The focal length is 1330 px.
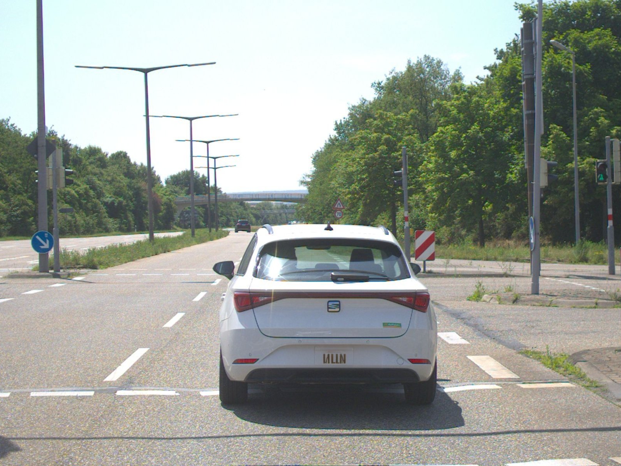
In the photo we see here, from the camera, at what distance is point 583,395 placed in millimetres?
11276

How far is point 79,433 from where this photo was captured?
9414 millimetres

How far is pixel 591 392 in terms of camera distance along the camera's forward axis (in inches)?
448

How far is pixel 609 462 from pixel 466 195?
5152cm

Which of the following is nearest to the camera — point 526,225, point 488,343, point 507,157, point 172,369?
point 172,369

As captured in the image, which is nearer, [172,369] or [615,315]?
[172,369]

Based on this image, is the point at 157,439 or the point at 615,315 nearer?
the point at 157,439

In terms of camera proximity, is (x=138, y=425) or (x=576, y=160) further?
(x=576, y=160)

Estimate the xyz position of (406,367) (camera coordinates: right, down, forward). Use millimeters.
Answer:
(696, 961, 9592)

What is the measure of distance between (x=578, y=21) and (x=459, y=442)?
51.5 meters

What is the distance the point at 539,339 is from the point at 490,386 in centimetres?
460

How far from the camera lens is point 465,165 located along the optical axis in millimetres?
59037

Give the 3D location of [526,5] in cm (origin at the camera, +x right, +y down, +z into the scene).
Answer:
(985, -1028, 6040)

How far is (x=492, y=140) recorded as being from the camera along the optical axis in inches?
2336

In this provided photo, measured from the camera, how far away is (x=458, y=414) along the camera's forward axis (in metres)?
10.4

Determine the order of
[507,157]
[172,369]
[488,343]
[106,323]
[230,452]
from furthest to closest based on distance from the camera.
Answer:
[507,157]
[106,323]
[488,343]
[172,369]
[230,452]

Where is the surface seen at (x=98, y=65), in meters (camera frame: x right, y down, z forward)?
(-10.29, -8.10, 64.71)

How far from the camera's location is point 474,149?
6105 centimetres

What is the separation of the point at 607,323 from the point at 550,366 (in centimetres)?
552

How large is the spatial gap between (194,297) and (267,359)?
15363 millimetres

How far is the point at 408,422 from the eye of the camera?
981 cm

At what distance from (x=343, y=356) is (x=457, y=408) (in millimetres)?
1432

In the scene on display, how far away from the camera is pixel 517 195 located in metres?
59.3
